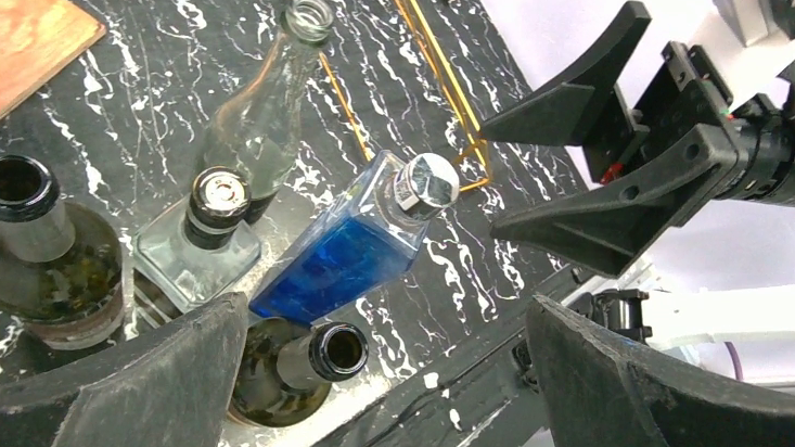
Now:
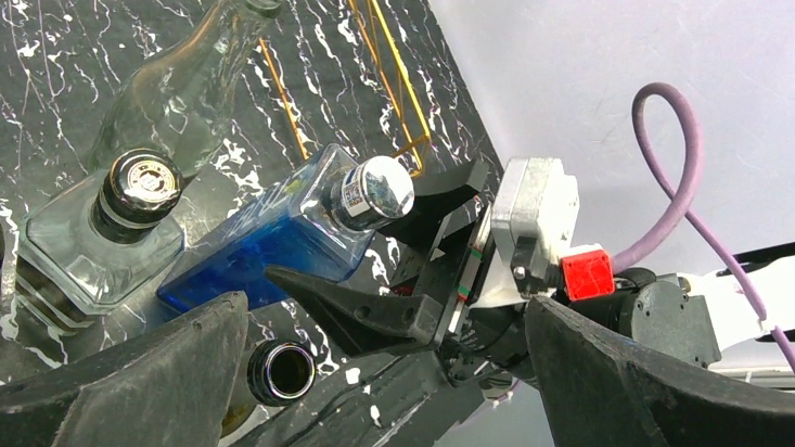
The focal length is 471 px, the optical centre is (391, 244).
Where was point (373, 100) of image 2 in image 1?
[438, 114]
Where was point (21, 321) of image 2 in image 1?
[140, 329]
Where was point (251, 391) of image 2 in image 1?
[314, 370]
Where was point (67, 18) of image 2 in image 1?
[168, 74]
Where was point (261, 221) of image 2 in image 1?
[328, 226]
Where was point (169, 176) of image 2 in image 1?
[239, 187]
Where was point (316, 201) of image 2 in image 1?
[373, 202]
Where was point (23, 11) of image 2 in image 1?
[135, 73]
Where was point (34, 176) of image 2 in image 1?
[146, 207]
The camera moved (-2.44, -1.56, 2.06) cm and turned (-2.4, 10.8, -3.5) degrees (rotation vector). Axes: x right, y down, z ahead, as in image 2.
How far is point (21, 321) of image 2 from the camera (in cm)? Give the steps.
Same point in image 1: (140, 329)
Lens distortion: small
With the camera's turn undone = (140, 329) rotated by (2.4, -10.8, 3.5) degrees = (9, 298)
Shift in y = 298 − 321 = -23 px
Pixels from centre = 298 − 244 = 54 px
Depth = (focal length × move down − pixels from centre × move ahead) ÷ shift = (471 × (-1.56) − 54 × 2.06) ÷ (-23) = (-734.76 − 111.24) ÷ (-23) = -846 ÷ (-23) = 36.8 cm
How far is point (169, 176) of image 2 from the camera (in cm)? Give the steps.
Same point in image 1: (239, 187)
Lens distortion: small
With the camera's turn undone = (239, 187) rotated by (2.4, -10.8, 3.5) degrees = (137, 148)
Shift in x = 137 − 169 = -32 px
Pixels from centre = 137 − 391 = -254 px
Depth = (focal length × move right − pixels from centre × move ahead) ÷ shift = (471 × (-2.44) − (-254) × 2.06) ÷ (-32) = (-1149.24 − (-523.24)) ÷ (-32) = -626 ÷ (-32) = 19.6 cm
